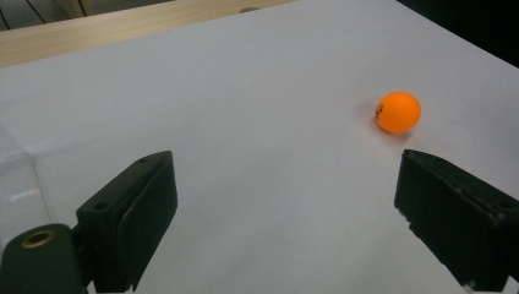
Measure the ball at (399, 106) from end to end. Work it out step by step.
Physical size ≈ 3.9 cm
Endpoints: (399, 91), (399, 132)
Size in the image = 132 − 91 = 41 px
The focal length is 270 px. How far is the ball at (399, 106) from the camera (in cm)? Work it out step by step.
Depth = focal length × physical size ÷ size in the image = 270 × 3.9 ÷ 41 = 25.7 cm
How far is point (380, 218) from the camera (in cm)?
21.1
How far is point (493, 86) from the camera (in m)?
0.353
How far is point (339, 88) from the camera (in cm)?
30.0
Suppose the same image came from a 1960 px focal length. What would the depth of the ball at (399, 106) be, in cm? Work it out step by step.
Depth = focal length × physical size ÷ size in the image = 1960 × 3.9 ÷ 41 = 186.4 cm
